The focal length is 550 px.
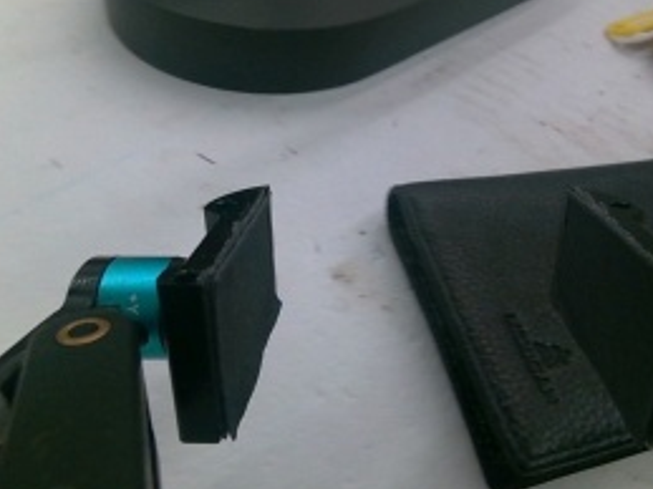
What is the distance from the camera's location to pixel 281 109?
226mm

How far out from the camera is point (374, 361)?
0.513ft

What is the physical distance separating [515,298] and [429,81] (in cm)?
12.8

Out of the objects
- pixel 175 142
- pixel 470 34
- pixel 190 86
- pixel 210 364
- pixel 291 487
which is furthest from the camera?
pixel 470 34

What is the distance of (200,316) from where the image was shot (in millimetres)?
76

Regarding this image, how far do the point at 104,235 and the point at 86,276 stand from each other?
10.2 cm

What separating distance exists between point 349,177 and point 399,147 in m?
0.028

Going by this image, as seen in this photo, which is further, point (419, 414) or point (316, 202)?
point (316, 202)

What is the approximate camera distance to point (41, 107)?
0.709 ft

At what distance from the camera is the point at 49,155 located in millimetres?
200

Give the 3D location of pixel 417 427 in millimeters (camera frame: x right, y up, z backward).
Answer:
(24, -48, -145)

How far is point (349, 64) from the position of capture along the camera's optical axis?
0.230m

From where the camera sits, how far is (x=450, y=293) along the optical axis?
0.158m

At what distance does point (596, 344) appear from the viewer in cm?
9.1

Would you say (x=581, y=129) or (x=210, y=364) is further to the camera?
(x=581, y=129)

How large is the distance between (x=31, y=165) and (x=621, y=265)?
189 millimetres

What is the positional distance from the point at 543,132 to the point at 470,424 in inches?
5.55

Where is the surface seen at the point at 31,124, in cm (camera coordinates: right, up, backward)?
(-10.9, 4.5, -20.9)

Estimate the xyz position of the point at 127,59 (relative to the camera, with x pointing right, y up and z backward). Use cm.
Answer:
(-8.6, 8.0, -24.0)

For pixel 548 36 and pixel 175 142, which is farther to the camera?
pixel 548 36

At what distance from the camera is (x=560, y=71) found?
262mm

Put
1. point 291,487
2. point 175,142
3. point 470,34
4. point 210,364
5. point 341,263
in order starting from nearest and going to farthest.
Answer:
point 210,364 < point 291,487 < point 341,263 < point 175,142 < point 470,34
